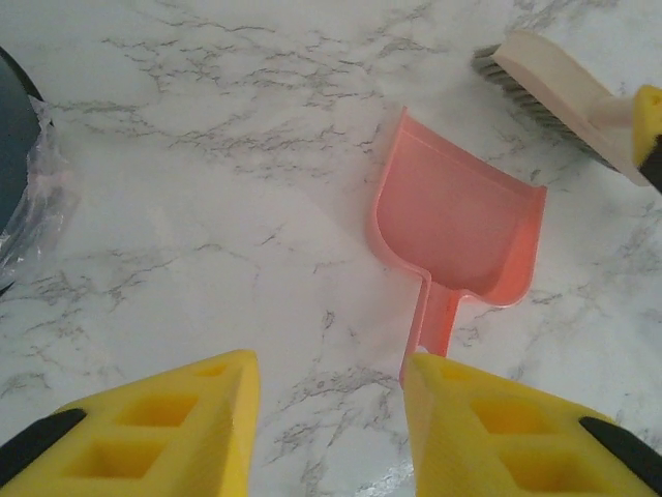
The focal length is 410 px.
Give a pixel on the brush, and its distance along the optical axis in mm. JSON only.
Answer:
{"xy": [549, 88], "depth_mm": 269}

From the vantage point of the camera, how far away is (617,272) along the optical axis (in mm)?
361

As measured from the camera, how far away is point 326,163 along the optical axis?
308 millimetres

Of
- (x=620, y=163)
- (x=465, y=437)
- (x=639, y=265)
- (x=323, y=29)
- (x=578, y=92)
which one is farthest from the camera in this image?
(x=639, y=265)

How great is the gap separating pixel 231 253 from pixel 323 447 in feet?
0.48

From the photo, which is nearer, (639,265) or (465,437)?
(465,437)

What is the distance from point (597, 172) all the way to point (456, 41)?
17.8 cm

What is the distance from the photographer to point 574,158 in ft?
1.22

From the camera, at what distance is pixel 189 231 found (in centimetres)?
27.5

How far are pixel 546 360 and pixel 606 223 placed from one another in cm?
14.4

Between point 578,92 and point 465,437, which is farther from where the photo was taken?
point 578,92

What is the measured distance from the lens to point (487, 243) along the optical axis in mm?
331

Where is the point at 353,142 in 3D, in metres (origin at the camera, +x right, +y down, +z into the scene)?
(0.018, -0.081, 0.317)

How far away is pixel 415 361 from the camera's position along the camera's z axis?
88 millimetres

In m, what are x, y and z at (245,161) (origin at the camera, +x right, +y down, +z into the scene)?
(-0.061, -0.062, 0.293)

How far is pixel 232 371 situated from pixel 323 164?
0.24 metres

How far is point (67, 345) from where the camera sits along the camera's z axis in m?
0.25

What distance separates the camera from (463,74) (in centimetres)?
35.4
